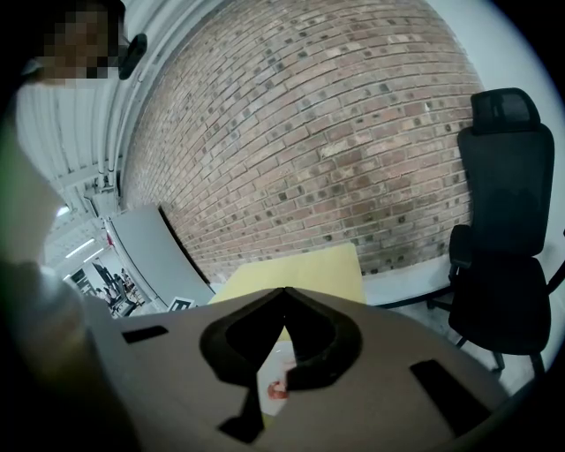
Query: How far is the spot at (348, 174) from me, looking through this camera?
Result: 53.4 cm
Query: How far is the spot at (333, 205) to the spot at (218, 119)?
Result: 77.9 cm
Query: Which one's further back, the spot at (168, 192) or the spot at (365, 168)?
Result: the spot at (168, 192)
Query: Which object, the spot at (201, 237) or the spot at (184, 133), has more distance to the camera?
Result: the spot at (201, 237)
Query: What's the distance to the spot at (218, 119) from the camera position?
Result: 59.5 cm
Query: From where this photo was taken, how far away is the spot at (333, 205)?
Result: 61.4 cm
